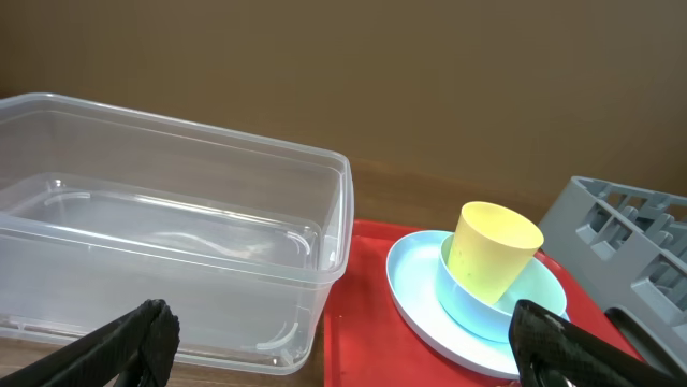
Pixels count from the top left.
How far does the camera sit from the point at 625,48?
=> 21.2 inches
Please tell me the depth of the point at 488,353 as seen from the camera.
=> 12.0 inches
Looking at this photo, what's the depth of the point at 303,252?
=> 14.7 inches
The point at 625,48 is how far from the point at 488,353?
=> 21.1 inches
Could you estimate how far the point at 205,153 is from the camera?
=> 14.4 inches
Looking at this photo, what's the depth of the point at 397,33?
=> 20.4 inches
